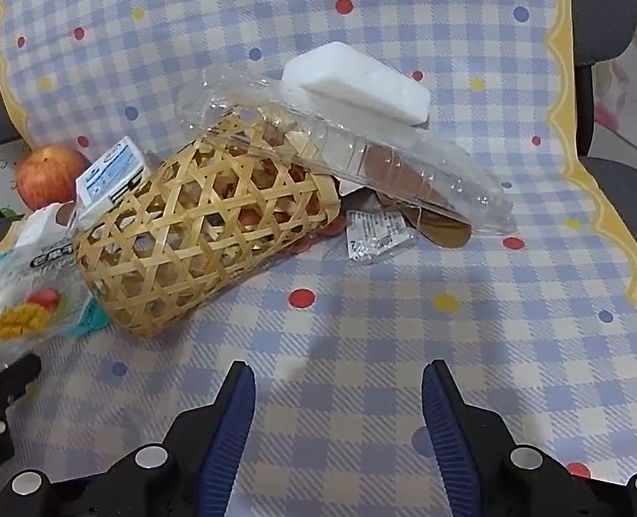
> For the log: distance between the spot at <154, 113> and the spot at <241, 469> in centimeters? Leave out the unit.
33.2
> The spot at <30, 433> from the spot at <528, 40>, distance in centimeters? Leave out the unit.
47.8
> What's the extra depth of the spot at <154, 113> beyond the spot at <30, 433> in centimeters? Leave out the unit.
18.7
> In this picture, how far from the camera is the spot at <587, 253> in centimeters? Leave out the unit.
25.7
